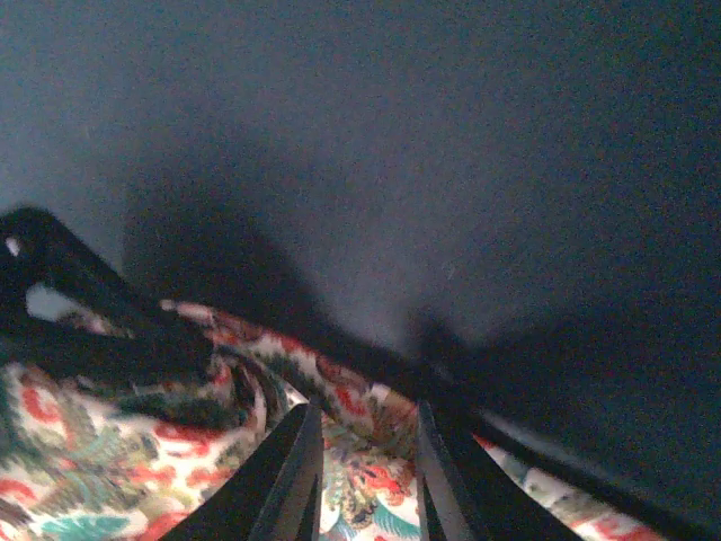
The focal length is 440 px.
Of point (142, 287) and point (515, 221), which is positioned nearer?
point (515, 221)

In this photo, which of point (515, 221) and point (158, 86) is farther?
point (158, 86)

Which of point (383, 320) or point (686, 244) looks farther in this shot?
point (383, 320)

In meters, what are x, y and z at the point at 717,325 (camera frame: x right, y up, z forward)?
(0.064, -0.009, 0.077)

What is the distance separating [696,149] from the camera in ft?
0.242

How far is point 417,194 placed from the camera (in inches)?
4.00

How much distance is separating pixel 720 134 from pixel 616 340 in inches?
1.57

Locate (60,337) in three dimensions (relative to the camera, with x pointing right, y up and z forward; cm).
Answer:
(-7.6, -1.7, 11.1)

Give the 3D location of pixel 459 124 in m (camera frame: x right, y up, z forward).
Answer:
(0.022, 0.031, 0.093)

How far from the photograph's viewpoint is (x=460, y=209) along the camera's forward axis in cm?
9.7

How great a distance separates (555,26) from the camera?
8.1 cm

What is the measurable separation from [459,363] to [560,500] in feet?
0.116

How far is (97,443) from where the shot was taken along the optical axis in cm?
9.7

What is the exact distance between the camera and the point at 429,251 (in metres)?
0.103

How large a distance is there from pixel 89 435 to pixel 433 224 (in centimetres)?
9.0

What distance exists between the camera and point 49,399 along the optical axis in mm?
99

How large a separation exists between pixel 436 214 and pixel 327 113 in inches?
1.49

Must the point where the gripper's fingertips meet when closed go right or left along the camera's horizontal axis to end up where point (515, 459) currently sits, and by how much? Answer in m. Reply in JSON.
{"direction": "right", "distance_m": 0.034}

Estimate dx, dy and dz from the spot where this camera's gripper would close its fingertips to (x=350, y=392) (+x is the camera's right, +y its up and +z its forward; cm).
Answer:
(-0.4, 0.2, 2.1)

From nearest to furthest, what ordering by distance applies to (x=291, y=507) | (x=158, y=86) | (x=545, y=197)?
(x=291, y=507) → (x=545, y=197) → (x=158, y=86)

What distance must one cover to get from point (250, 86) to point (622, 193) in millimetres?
94

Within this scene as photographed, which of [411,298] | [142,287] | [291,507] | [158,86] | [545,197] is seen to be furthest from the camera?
[142,287]

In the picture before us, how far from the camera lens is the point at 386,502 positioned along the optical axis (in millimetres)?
107

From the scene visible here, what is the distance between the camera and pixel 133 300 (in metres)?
0.139

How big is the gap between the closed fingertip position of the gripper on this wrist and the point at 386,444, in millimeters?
20

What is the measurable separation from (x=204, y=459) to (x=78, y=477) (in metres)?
0.029

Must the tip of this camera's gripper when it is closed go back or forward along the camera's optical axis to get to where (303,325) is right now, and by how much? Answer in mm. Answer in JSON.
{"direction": "forward", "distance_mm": 32}
